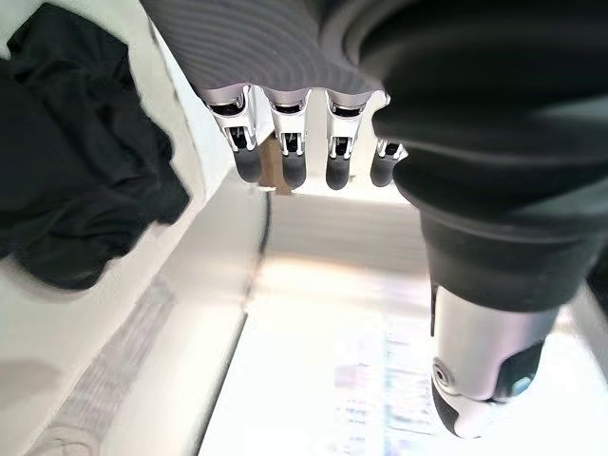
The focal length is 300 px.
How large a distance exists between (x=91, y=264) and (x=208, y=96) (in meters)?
0.354

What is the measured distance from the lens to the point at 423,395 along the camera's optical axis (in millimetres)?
1964

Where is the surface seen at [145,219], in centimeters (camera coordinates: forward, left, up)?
(42.1, 23.5, 3.4)

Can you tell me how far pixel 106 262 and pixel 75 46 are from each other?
247 millimetres

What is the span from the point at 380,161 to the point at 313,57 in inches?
3.29

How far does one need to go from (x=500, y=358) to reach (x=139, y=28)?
22.25 inches

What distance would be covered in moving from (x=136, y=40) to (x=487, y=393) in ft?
1.830

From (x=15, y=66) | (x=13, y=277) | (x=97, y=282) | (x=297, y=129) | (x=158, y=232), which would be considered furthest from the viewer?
(x=158, y=232)

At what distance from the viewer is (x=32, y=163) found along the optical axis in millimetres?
247

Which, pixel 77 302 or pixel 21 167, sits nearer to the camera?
pixel 21 167

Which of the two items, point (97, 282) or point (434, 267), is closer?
point (434, 267)

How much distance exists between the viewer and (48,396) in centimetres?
39.7

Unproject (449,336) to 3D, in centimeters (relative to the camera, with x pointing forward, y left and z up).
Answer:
(7.2, -3.4, -2.3)

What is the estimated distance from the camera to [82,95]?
0.858 ft

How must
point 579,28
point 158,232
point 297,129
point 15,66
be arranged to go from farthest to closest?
1. point 158,232
2. point 15,66
3. point 297,129
4. point 579,28

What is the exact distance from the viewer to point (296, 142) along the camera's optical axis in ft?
0.504

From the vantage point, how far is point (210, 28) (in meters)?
0.069

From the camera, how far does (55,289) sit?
0.351 m

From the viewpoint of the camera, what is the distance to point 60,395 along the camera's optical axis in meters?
0.421

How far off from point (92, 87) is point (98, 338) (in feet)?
1.198

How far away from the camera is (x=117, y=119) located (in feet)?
0.972

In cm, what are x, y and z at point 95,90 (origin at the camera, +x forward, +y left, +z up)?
(27.1, 19.8, 14.0)

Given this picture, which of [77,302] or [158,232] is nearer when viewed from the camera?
[77,302]
